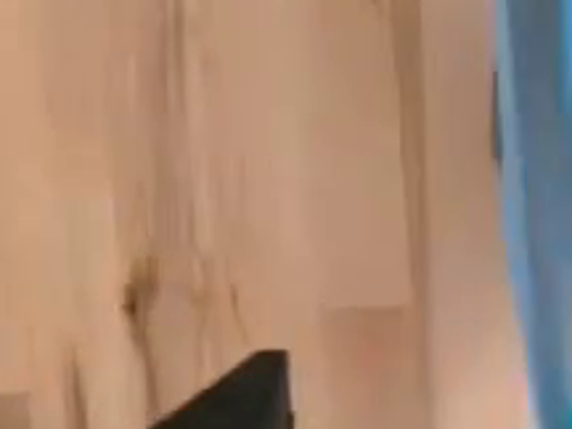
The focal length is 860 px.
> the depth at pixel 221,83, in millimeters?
392 millimeters.
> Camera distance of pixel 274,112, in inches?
Pixel 274,112 sits about 15.3 inches away.
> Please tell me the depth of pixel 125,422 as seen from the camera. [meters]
0.384 meters or so.
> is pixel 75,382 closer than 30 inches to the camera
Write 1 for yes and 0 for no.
1
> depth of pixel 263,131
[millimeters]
It's 388 millimeters away.
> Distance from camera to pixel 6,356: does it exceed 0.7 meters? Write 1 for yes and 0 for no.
0
